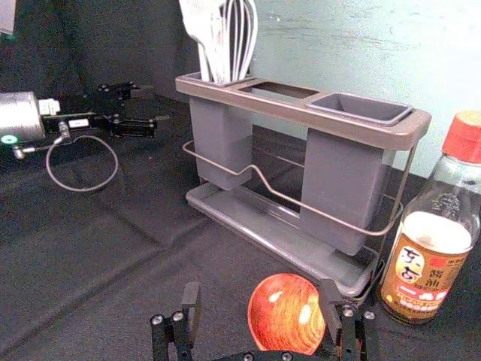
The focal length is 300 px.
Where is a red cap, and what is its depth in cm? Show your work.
Location: (461, 146)
Edge pixels: (461, 111), (461, 160)
Size in the image = 160 − 111 = 49 px
Physical size ≈ 3.0 cm
Depth = focal length × physical size ÷ size in the image = 300 × 3.0 ÷ 49 = 18.4 cm
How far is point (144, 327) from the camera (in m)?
0.251
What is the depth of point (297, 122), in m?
0.224
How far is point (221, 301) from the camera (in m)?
0.271
